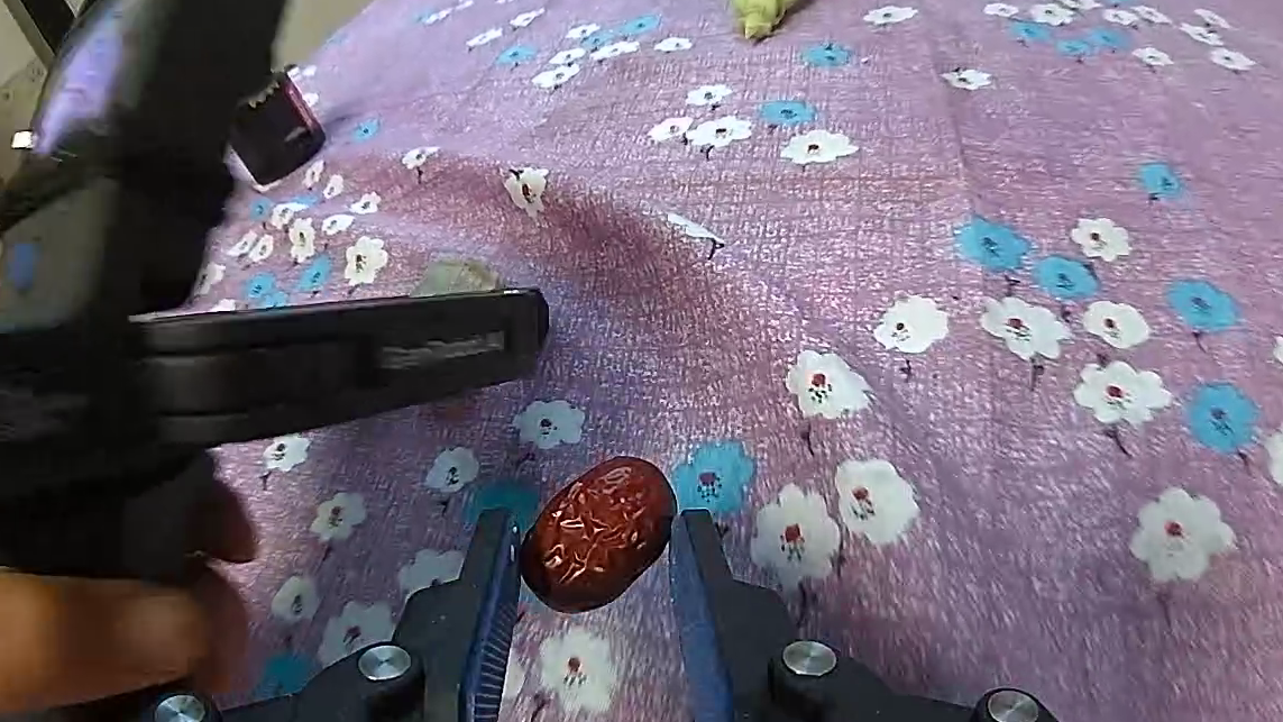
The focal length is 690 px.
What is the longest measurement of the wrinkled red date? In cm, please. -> 3.2
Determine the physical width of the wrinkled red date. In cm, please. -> 2.1
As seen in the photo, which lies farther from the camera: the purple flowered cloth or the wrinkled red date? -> purple flowered cloth
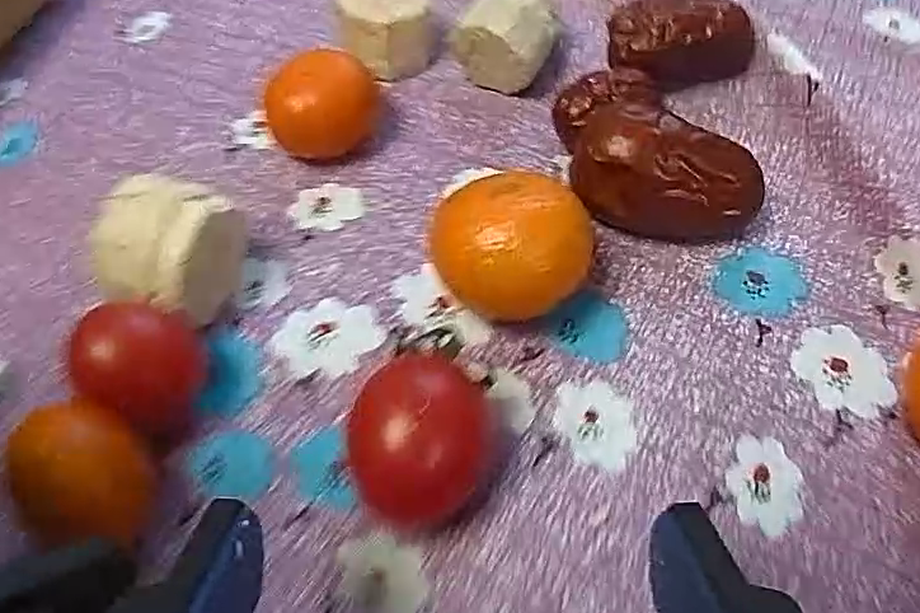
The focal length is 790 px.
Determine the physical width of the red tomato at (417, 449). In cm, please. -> 2.8
